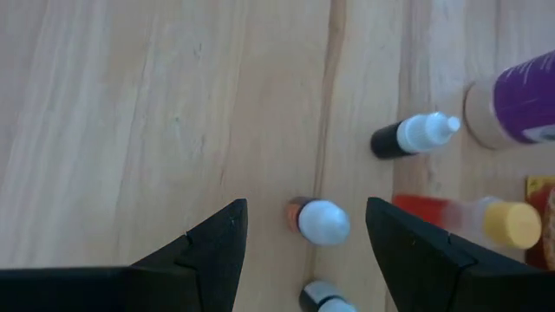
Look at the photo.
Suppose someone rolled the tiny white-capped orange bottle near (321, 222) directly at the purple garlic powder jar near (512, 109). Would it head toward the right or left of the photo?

Right

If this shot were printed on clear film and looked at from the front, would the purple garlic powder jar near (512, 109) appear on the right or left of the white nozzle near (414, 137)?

Right

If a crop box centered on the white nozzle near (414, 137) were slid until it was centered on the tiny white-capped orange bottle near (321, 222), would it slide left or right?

Left

